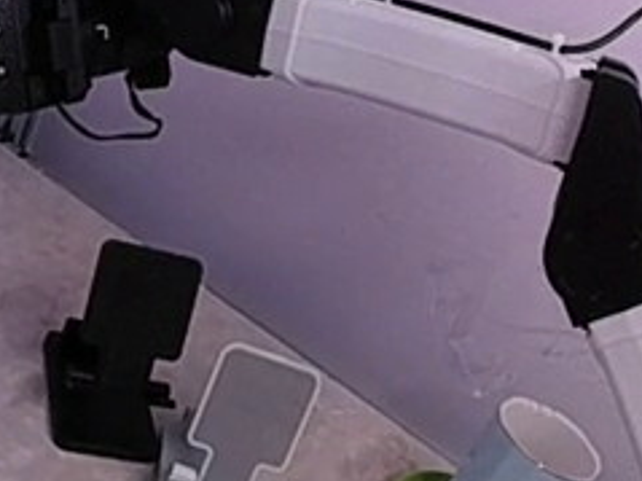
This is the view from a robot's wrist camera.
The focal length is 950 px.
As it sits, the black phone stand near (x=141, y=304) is 11.2 cm tall.
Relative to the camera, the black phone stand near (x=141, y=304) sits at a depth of 59.6 cm.
